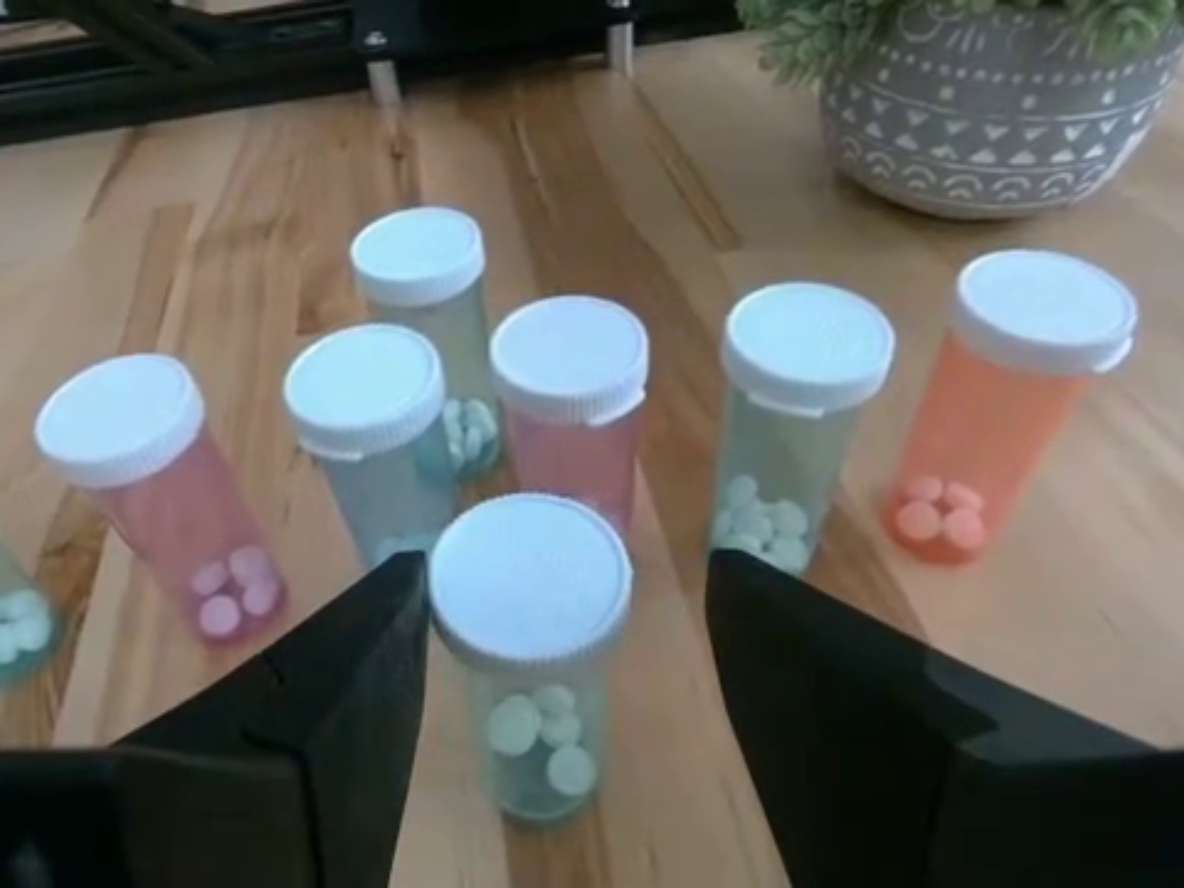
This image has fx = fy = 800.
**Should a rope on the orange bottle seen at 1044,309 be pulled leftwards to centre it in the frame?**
Yes.

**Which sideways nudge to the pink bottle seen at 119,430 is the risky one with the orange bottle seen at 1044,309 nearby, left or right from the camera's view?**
Right.

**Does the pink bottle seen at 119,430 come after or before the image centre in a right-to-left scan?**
After.

